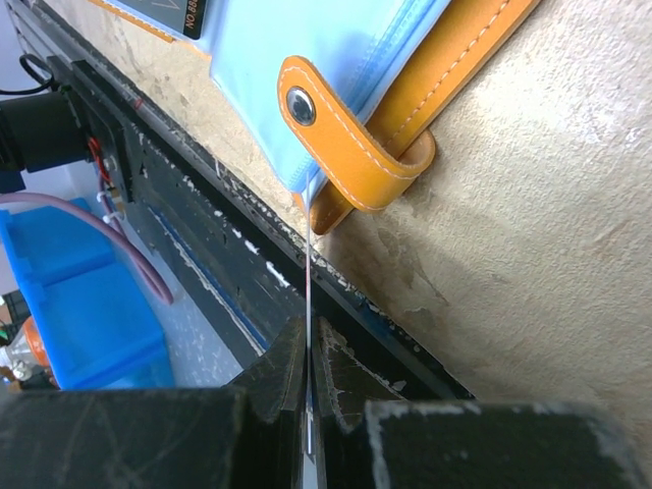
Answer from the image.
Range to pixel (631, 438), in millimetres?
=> 97
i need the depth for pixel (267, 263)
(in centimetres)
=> 20.8
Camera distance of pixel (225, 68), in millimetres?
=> 154
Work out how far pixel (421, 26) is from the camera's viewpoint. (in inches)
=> 3.6
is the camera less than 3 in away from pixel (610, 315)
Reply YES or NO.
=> NO
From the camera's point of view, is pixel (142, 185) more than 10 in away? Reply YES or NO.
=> YES
